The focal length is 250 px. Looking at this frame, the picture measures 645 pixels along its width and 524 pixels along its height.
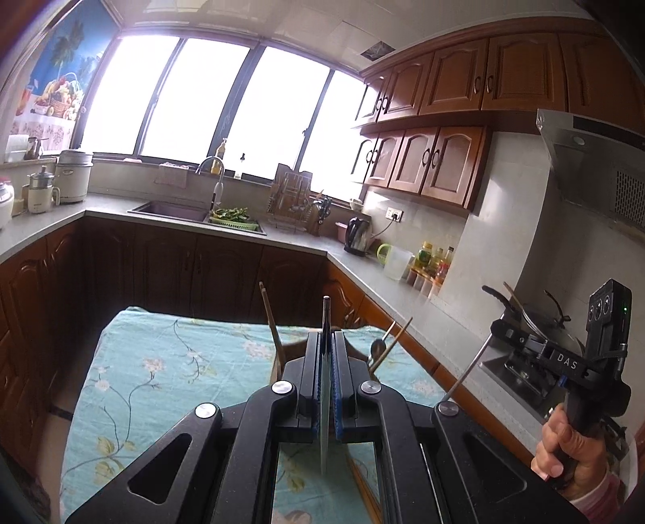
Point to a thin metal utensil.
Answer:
(325, 317)

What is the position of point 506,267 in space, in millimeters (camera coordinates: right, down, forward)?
(773, -44, 891)

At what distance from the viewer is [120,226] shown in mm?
997

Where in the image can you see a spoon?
[378, 347]

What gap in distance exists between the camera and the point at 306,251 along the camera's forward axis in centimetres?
141.1

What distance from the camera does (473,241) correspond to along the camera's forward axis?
1091 millimetres

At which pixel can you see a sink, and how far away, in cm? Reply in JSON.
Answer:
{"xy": [173, 210], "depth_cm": 147.6}

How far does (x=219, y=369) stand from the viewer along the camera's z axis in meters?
0.444

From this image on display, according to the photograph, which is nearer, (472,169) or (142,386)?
(142,386)

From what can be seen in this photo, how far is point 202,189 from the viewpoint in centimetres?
159.0

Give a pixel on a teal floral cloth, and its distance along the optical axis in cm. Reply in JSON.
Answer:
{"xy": [162, 363], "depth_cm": 38.8}

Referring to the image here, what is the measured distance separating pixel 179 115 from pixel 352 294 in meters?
1.723

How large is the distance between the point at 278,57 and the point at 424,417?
2.351 m

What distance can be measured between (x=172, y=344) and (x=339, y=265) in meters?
0.986

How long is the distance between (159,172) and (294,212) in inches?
41.78

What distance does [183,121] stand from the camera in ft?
4.603

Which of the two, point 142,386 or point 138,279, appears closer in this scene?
point 142,386

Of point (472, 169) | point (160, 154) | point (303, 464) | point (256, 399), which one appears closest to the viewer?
point (256, 399)

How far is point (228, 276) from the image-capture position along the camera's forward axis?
4.260 feet

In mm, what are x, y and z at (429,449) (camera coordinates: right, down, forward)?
(32, 52, 61)

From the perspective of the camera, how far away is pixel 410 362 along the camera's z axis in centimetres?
63.3
